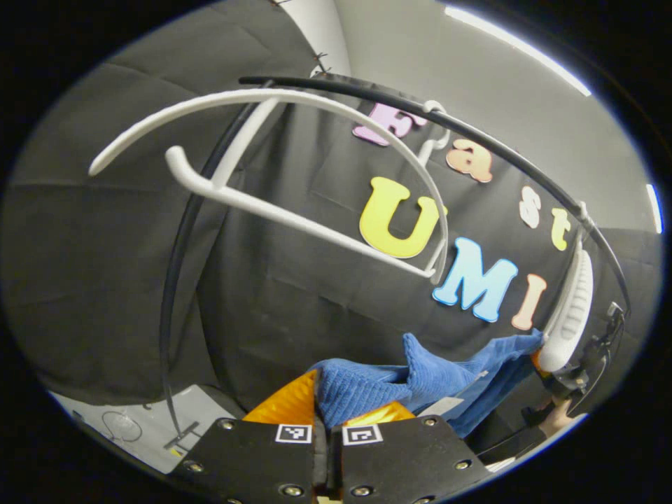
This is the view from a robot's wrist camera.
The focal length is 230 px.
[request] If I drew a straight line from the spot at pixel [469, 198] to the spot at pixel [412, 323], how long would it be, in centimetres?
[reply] 67.0
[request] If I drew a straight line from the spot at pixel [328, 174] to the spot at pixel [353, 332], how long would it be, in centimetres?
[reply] 71.5
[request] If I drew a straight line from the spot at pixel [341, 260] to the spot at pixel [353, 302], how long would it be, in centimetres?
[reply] 18.7
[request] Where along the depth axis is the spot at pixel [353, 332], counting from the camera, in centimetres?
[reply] 80.9
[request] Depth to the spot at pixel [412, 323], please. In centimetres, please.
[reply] 81.2
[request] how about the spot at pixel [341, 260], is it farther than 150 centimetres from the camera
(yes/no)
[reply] no
